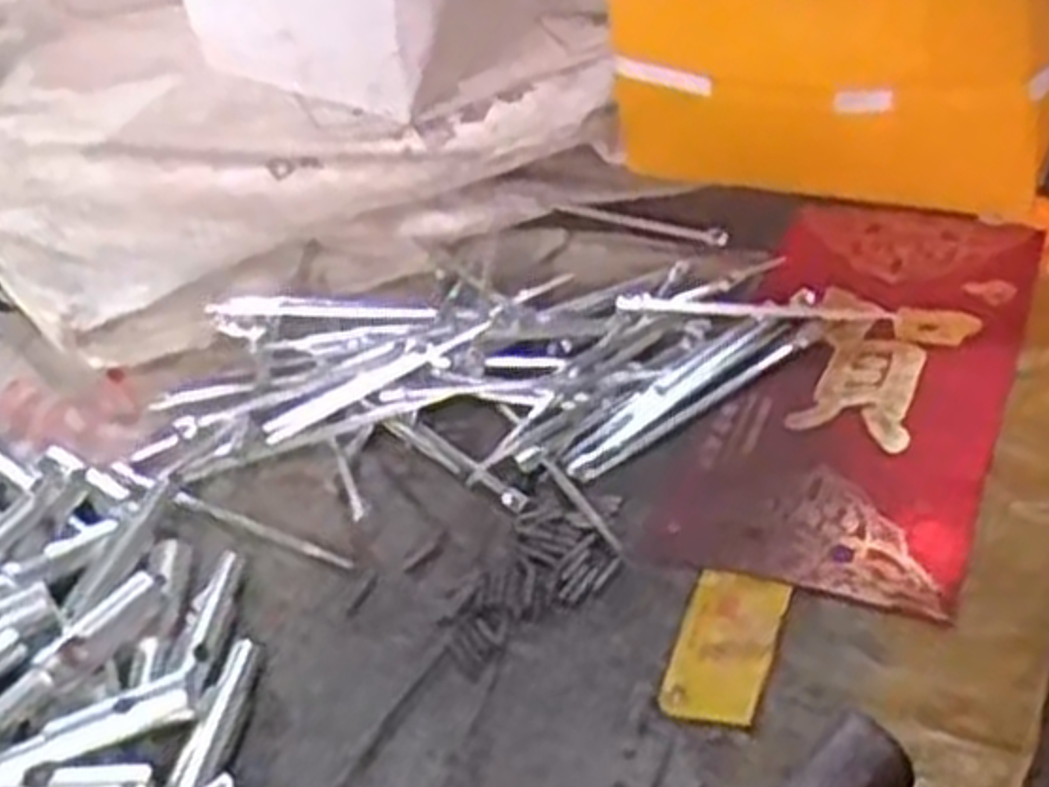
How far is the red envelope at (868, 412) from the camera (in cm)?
43.5
